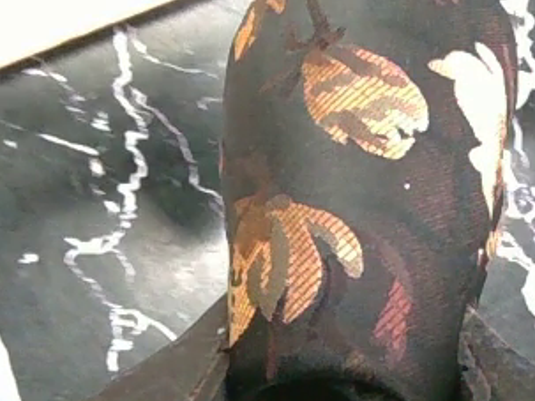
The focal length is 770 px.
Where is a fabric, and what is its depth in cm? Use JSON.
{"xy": [371, 52], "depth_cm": 11.9}
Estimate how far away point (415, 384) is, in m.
0.108
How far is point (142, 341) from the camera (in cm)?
28.0
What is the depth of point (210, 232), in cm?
28.0
